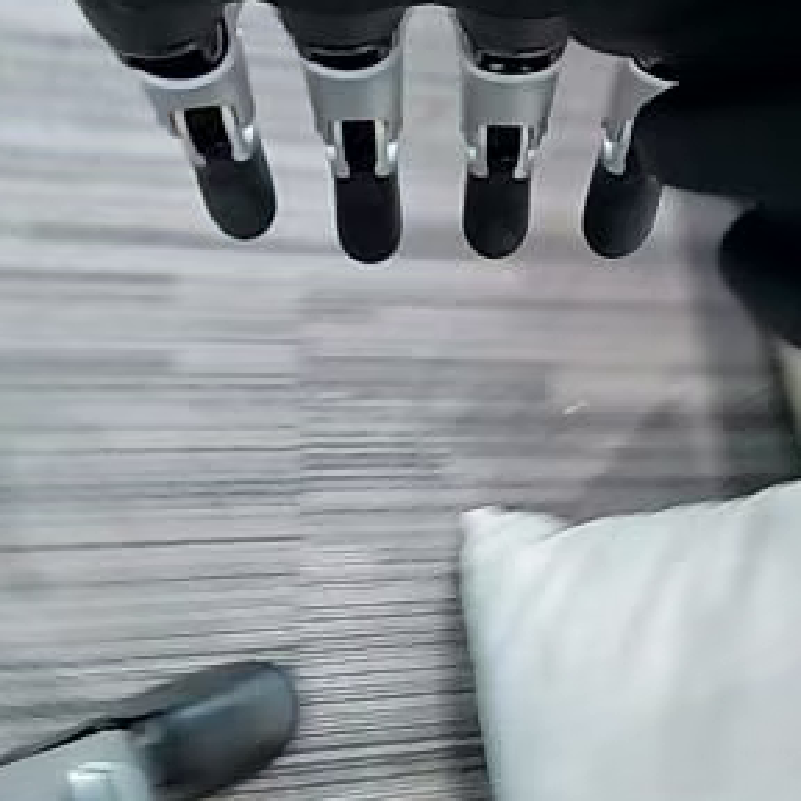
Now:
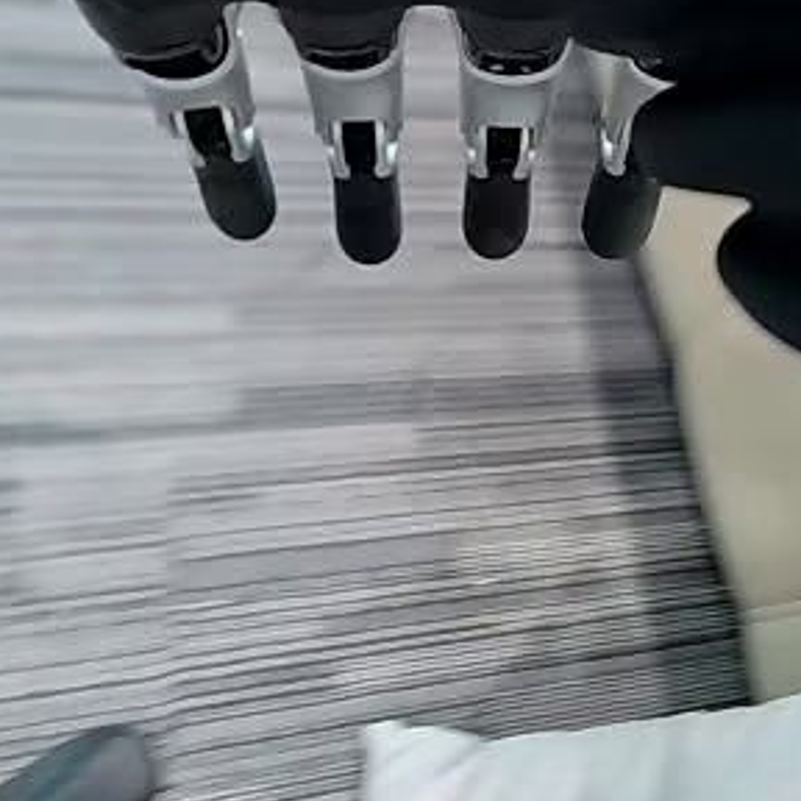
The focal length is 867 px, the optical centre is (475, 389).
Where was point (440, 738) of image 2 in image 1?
[531, 524]
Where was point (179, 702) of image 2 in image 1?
[304, 476]
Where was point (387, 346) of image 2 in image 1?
hidden
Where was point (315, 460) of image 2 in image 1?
[426, 290]
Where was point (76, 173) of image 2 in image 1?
hidden
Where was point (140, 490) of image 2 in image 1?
[274, 299]
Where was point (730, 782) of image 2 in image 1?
out of view
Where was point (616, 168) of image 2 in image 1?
on the gripper
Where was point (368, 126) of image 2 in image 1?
on the gripper
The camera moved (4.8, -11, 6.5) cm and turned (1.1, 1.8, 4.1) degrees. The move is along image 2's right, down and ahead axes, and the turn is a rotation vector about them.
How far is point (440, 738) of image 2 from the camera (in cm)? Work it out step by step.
Match in image 1: (531, 524)
Lens distortion: small
With the camera's turn undone = (531, 524) rotated by (-1.1, -1.8, -4.1) degrees = (514, 537)
Disparity in y = 537 − 738 = -201 px
Pixels from centre = 537 − 389 = 148 px
Depth = (focal length × move down − pixels from centre × move ahead) ÷ disparity = (867 × (-11) − 148 × 6.5) ÷ (-201) = (-9537 − 962) ÷ (-201) = -10499 ÷ (-201) = 52.2 cm
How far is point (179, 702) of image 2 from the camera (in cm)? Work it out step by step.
Match in image 1: (304, 476)
Lens distortion: small
With the camera's turn undone = (304, 476) rotated by (-1.1, -1.8, -4.1) degrees = (282, 507)
Disparity in y = 507 − 702 = -195 px
Pixels from centre = 507 − 389 = 118 px
Depth = (focal length × move down − pixels from centre × move ahead) ÷ disparity = (867 × (-11) − 118 × 6.5) ÷ (-195) = (-9537 − 767) ÷ (-195) = -10304 ÷ (-195) = 52.8 cm
